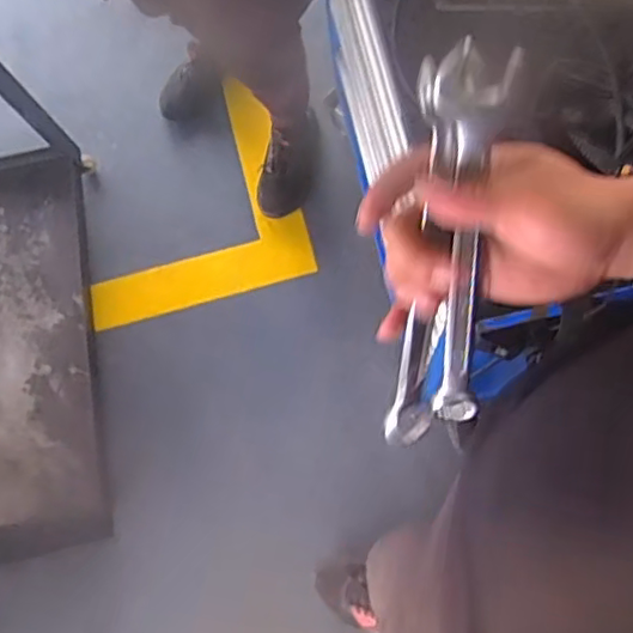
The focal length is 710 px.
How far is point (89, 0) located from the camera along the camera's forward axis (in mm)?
1803

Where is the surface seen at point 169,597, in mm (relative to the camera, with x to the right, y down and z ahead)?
(-274, 518, 1412)

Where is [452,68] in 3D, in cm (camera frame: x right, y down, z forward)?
(6.3, -11.4, 31.5)

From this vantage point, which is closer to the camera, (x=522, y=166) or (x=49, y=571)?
(x=522, y=166)

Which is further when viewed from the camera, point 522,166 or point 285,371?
point 285,371

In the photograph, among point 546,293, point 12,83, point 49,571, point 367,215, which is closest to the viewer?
point 367,215

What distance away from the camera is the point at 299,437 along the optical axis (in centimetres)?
148.8

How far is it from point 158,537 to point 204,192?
703 millimetres

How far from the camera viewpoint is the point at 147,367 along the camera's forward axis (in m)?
1.474

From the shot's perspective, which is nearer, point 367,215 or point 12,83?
point 367,215

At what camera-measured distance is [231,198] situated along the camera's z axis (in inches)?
60.24

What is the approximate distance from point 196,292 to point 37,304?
0.320m

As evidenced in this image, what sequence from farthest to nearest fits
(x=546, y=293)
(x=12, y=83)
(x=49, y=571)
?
(x=49, y=571) > (x=12, y=83) > (x=546, y=293)

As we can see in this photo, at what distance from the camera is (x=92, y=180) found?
5.024 feet

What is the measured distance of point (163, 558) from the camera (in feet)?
4.681

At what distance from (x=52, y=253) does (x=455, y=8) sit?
1145mm

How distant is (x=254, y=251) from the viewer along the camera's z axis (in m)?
1.509

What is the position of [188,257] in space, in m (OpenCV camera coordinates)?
(-0.272, -0.130, 1.518)

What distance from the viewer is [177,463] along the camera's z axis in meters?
1.473

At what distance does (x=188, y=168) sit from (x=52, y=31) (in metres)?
0.627

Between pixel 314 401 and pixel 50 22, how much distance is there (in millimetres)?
1200

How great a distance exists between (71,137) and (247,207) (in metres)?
0.410

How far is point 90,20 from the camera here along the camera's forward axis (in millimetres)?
1811
